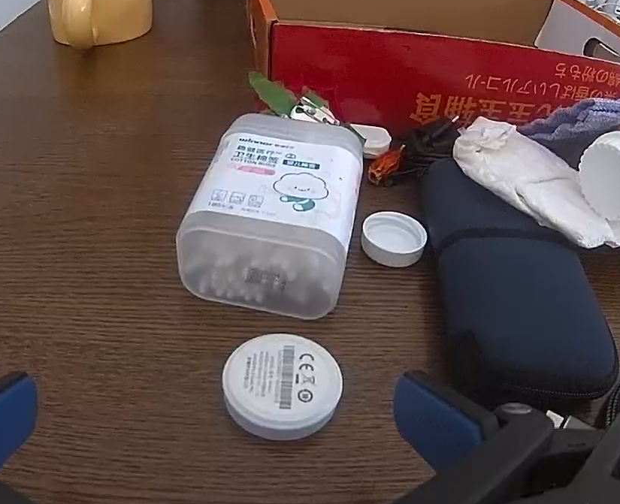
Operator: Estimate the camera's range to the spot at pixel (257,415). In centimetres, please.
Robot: about 17.3cm
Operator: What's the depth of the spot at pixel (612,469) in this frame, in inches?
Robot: about 2.9in
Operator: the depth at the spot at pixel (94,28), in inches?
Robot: about 16.7in
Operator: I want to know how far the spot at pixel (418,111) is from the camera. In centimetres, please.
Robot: about 32.7cm
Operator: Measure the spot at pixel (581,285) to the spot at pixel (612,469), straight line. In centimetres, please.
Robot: about 15.6cm
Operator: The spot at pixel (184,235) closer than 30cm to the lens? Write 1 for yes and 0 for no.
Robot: 1
